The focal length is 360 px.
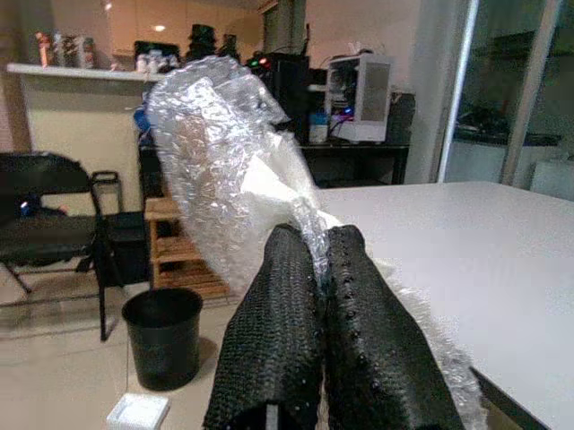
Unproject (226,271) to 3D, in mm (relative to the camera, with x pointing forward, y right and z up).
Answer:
(131, -21, -22)

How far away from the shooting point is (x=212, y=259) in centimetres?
13.4

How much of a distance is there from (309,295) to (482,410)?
0.06 m

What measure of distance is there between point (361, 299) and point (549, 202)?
1.02 meters

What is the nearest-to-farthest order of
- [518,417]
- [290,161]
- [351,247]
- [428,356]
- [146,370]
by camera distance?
[428,356] → [351,247] → [290,161] → [518,417] → [146,370]

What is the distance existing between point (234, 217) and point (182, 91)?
0.167ft

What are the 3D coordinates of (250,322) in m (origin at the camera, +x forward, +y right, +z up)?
(0.062, -0.006, -0.019)

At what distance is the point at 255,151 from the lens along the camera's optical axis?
0.12 meters

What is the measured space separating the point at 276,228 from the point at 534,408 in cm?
27.3

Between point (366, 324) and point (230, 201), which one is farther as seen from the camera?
point (230, 201)

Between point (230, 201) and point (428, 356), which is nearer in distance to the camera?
point (428, 356)

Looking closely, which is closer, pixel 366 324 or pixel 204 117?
pixel 366 324

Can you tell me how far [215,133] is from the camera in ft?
0.41

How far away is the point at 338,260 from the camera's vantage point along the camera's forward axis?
77 mm

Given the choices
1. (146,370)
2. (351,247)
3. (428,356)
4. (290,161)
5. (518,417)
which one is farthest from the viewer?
(146,370)

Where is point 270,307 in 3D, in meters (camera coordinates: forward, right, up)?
(0.062, -0.003, -0.017)

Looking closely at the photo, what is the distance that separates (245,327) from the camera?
0.06 meters

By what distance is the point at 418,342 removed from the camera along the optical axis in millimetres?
61

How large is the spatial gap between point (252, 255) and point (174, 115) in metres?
0.06

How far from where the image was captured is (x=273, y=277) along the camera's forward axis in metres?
0.07

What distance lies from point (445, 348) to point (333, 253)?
1.95 inches

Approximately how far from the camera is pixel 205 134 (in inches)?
4.91

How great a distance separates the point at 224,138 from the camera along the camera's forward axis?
122mm
